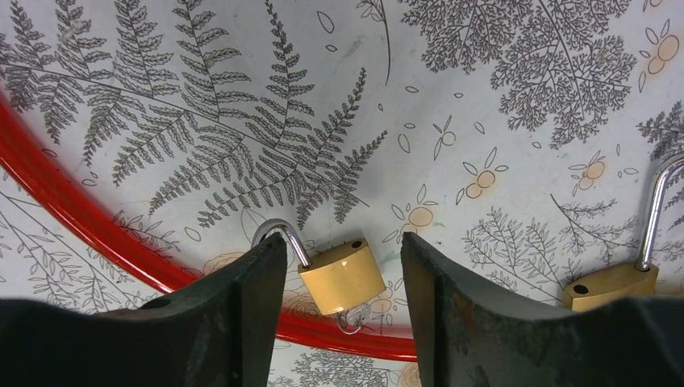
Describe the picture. A gripper's two black fingers are over a pale surface printed with ferns and leaves, with an open brass padlock and a curved red strip or tube near them and another padlock at the right.
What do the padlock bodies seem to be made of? Brass or a brass-coloured metal.
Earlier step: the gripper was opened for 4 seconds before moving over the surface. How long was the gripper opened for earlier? 4 seconds.
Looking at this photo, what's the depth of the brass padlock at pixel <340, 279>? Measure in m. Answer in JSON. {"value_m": 0.171}
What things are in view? Two brass padlocks, a curved red strip or tube, a pale surface with a plant pattern, and the black gripper fingers.
